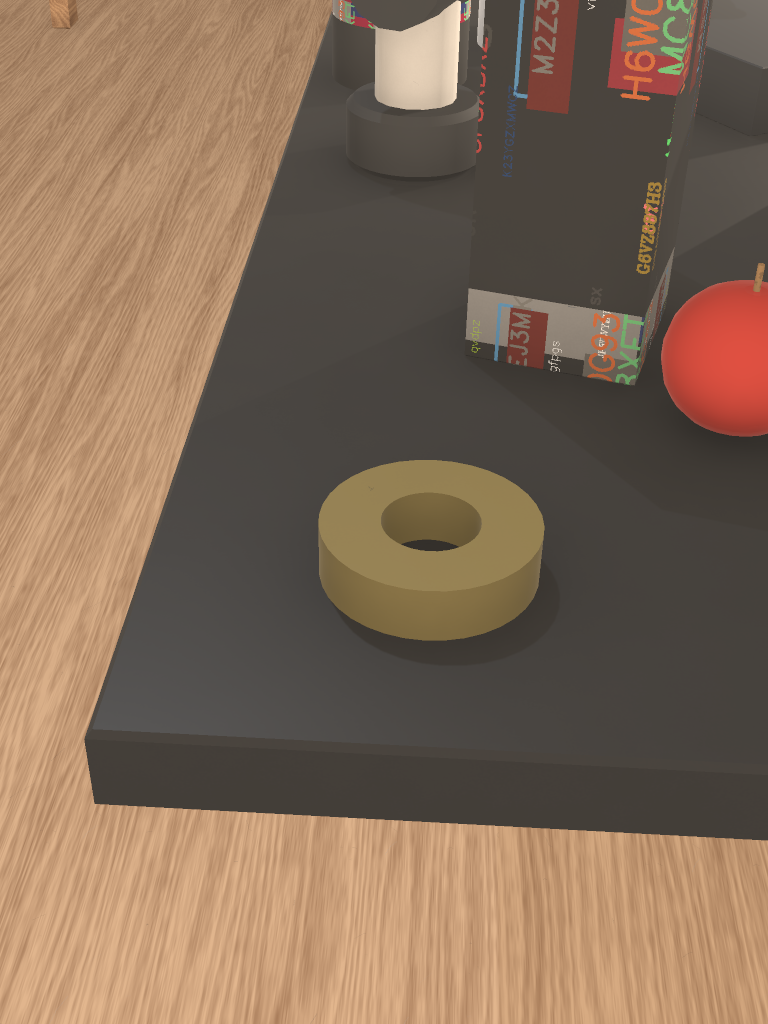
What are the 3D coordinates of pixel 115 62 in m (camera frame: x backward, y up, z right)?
(-3.364, 1.152, -0.688)

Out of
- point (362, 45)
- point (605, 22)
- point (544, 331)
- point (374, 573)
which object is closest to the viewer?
point (374, 573)

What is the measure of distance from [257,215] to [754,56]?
1.878 m

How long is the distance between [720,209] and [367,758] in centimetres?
42.9

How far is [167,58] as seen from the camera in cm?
340.0

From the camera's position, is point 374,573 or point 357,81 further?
point 357,81

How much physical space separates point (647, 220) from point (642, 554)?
0.438 ft

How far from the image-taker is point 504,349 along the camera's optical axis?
1.761 ft

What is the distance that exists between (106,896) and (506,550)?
0.940 m

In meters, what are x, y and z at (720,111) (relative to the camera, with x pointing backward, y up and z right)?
(-0.787, 0.240, 0.202)

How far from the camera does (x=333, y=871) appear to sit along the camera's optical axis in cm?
125.3

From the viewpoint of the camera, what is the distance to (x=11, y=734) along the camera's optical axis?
139.5cm

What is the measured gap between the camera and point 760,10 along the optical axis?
853 mm

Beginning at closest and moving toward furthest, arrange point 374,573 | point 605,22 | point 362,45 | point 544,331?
point 374,573
point 605,22
point 544,331
point 362,45

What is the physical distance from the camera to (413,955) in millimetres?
1177

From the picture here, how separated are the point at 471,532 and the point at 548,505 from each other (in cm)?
4.2

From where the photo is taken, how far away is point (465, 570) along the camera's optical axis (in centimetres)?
39.4

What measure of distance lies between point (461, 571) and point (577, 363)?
0.165 metres

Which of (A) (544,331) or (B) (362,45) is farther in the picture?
(B) (362,45)

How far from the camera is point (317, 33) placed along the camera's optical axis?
3615 millimetres

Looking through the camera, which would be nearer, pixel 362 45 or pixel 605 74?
pixel 605 74

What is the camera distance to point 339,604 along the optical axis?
40.7 cm

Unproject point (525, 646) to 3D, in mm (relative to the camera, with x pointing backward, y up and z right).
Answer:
(-395, -41, 43)
